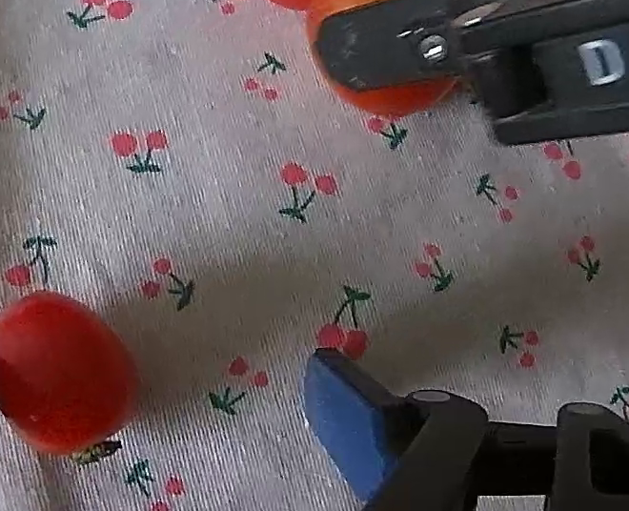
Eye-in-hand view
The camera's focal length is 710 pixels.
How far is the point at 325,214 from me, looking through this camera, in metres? 0.18m
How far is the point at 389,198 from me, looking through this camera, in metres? 0.18m
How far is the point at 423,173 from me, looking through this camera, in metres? 0.19m
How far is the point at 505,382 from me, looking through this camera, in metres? 0.18m
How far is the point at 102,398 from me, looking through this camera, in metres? 0.14m
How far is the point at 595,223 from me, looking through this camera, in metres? 0.20m
